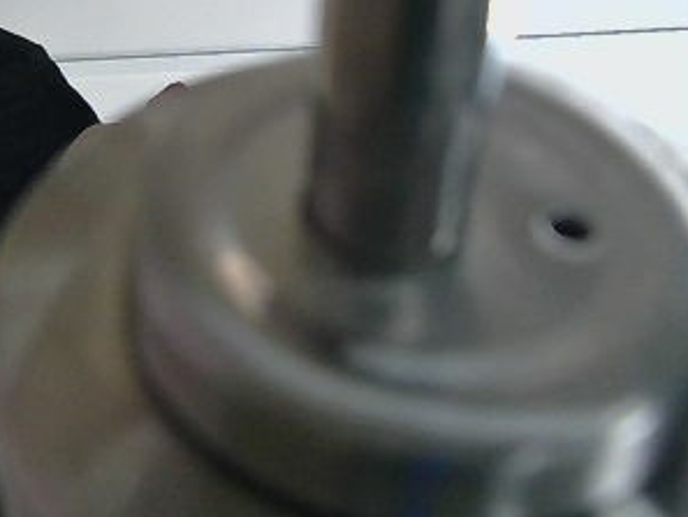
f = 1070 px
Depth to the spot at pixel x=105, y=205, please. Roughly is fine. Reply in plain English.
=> The z-distance from the camera to the spot at pixel x=105, y=205 is 12 centimetres.
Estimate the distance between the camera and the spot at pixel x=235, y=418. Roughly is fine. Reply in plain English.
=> The depth at the spot at pixel x=235, y=418 is 10 centimetres.
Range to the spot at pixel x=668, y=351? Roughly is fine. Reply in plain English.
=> The picture puts the spot at pixel x=668, y=351 at a depth of 11 centimetres.
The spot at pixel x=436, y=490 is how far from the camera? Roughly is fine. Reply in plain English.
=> From the viewpoint of this photo, the spot at pixel x=436, y=490 is 10 centimetres away.
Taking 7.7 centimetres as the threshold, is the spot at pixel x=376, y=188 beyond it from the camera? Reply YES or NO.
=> YES
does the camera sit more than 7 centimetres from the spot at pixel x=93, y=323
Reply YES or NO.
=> YES
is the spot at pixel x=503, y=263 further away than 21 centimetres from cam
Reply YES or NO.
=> NO
